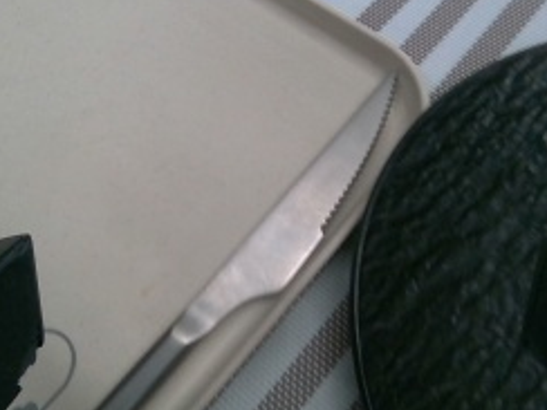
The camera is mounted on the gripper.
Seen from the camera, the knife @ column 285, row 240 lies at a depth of 17 cm.
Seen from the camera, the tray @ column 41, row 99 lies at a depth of 20 cm.
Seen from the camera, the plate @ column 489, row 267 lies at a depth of 16 cm.
